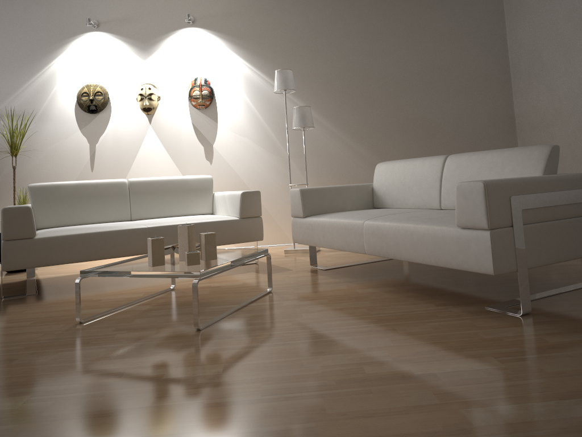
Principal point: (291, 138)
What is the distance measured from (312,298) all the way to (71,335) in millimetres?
1182

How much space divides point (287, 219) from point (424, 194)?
6.73ft

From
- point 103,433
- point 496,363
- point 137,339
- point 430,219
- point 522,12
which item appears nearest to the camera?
point 103,433

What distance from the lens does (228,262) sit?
8.06 feet

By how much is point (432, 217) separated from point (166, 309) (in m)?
1.47

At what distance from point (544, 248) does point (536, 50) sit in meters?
3.16

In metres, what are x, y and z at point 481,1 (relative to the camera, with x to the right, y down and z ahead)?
(2.05, -1.48, 5.37)

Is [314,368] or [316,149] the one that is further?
[316,149]

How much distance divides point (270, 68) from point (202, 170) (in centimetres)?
126

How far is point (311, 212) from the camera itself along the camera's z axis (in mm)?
3480

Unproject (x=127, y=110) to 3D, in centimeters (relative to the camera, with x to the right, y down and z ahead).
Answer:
(-167, -29, 506)

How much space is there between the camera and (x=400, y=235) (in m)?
2.55

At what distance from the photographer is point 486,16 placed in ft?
17.6

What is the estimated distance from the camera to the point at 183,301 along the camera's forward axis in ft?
9.12

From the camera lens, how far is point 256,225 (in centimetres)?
386

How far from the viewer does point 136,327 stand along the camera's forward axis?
7.54 feet

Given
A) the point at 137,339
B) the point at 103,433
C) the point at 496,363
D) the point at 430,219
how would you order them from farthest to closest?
the point at 430,219
the point at 137,339
the point at 496,363
the point at 103,433

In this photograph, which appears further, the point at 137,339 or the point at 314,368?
the point at 137,339

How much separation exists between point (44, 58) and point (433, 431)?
5.04m

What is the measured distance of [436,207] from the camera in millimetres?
3161

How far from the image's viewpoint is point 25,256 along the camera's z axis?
3.11 metres

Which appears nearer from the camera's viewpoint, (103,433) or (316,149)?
(103,433)

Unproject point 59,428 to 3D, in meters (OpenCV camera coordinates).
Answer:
(-0.62, 0.78, 1.34)
